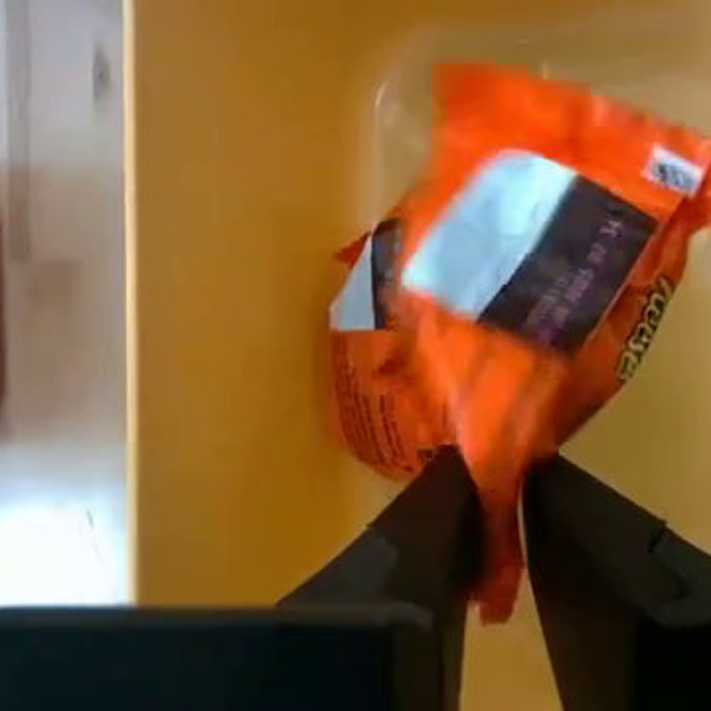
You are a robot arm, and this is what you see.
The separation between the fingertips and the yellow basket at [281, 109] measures 4 in.
